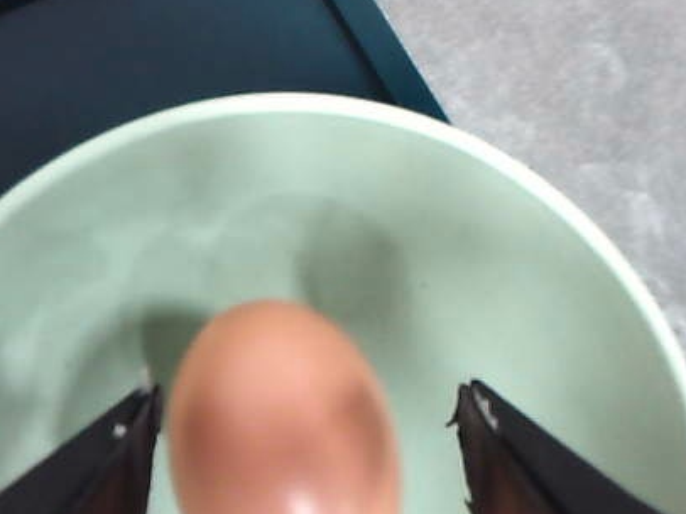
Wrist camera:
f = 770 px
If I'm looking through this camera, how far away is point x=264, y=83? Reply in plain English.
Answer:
193 millimeters or so.
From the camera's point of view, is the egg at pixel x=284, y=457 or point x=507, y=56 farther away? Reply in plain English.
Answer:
Point x=507, y=56 is more distant.
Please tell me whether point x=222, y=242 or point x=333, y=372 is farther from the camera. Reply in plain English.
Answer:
My answer is point x=222, y=242.
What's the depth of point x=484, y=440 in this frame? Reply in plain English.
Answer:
Point x=484, y=440 sits about 112 millimeters away.
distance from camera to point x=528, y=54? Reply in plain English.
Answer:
Close to 212 millimeters.
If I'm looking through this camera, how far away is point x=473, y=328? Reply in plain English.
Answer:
Close to 162 millimeters.
